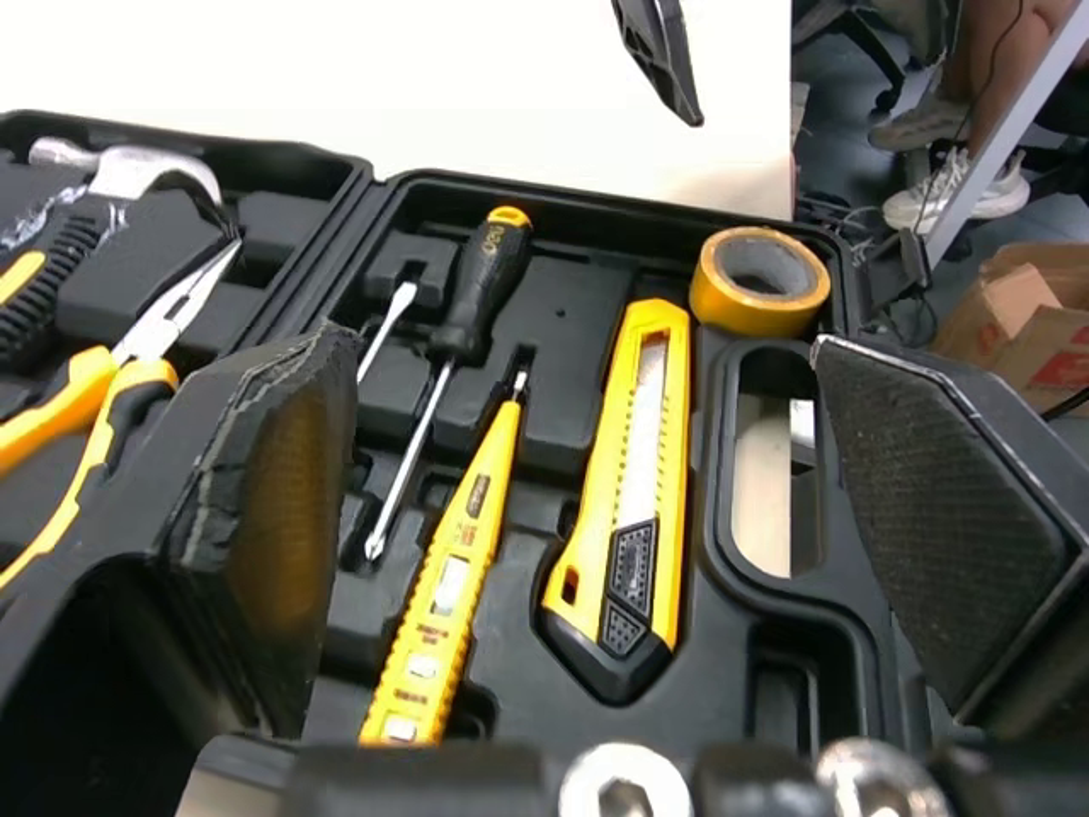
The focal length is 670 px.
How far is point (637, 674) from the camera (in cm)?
16.5
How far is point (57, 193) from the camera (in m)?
0.268
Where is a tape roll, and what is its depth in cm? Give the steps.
Location: (761, 285)
Opposite edges: (698, 265), (824, 302)
Span in the image = sqrt((824 - 698)^2 + (302 - 265)^2) = 131 px
Physical span ≈ 4.5 cm
Depth = focal length * physical span / span in the image = 670 * 4.5 / 131 = 23.0 cm
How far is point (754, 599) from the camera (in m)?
0.171
